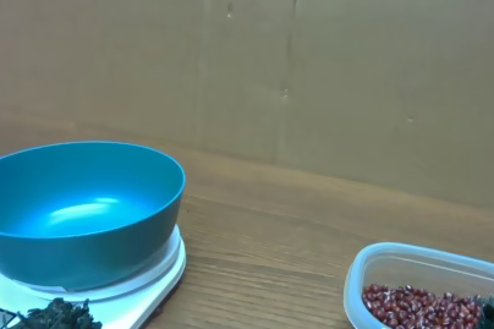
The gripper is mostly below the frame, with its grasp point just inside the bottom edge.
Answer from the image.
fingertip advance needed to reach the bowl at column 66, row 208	261 mm
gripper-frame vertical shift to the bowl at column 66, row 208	114 mm down
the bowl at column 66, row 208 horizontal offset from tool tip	213 mm to the left
